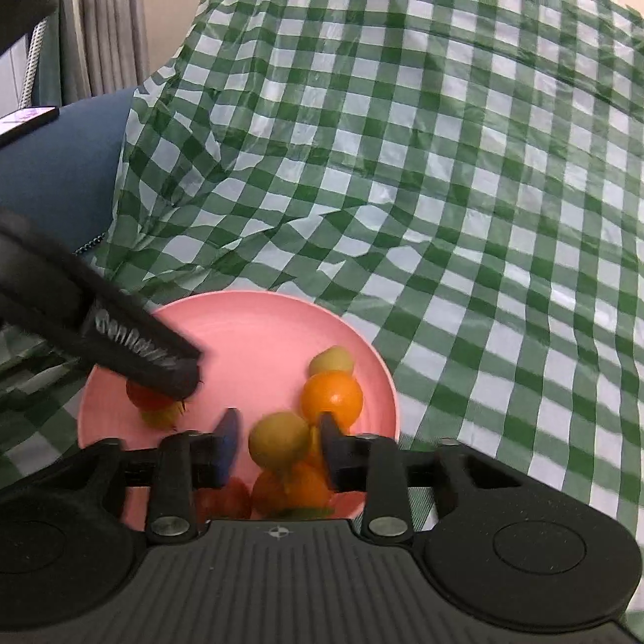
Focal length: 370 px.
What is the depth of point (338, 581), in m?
0.044
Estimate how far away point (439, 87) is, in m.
0.365
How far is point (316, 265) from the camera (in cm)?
34.4
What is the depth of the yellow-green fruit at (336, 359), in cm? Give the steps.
True size ≈ 2.8 cm
Edge pixels: (310, 361), (352, 358)
Size in pixels = √((352 - 310)² + (361 - 358)²) = 42 px
Distance = focal length · true size / size in pixels = 370 · 2.8 / 42 = 24.7 cm
